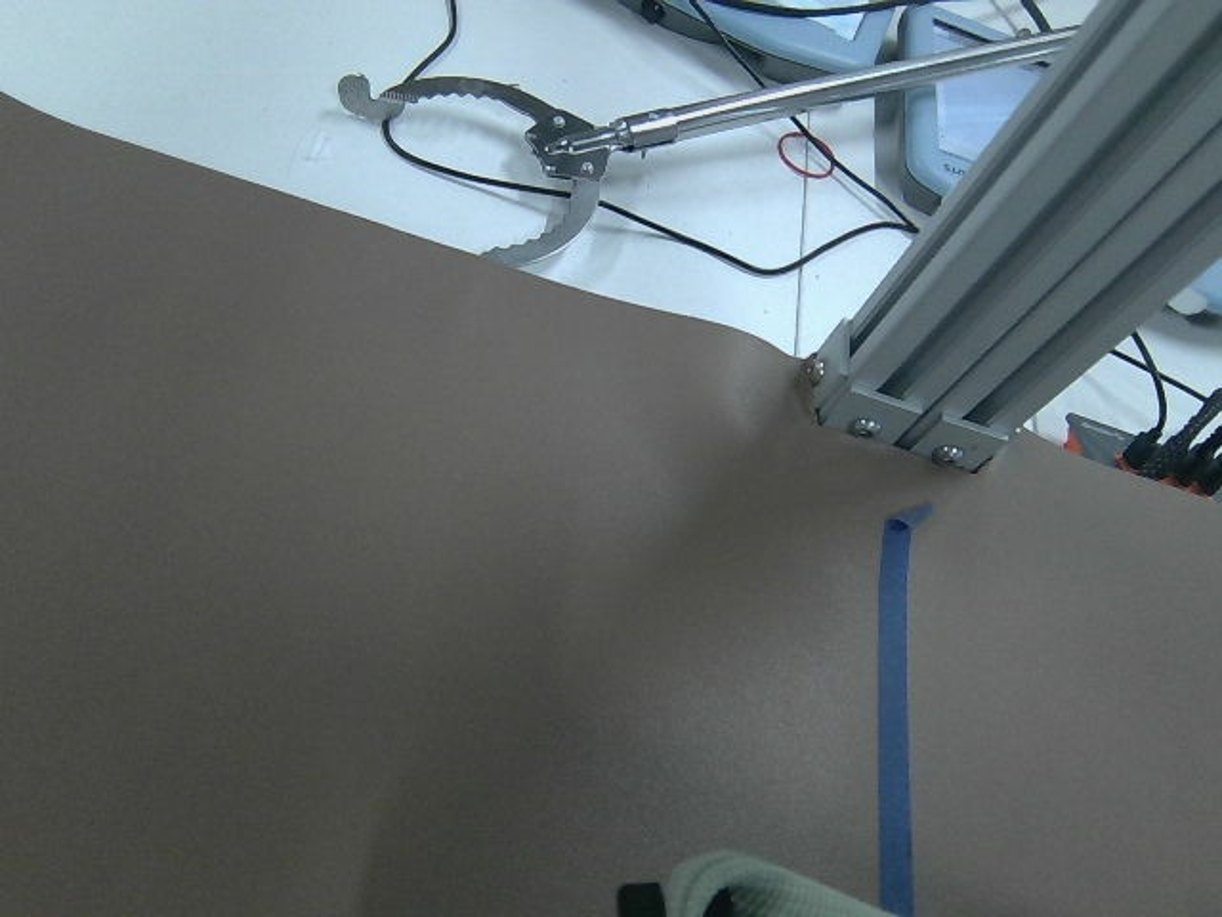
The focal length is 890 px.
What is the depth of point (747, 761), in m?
0.243
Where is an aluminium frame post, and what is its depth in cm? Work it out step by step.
Position in the image: (974, 247)
Edge pixels: (971, 171), (1151, 316)
Size in pixels = √((1151 − 971)² + (316 − 171)²) = 231 px
True size ≈ 6.6 cm
Depth = focal length × true size ÷ size in pixels = 890 × 6.6 ÷ 231 = 25.4 cm
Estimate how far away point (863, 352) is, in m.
0.290
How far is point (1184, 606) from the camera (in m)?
0.320
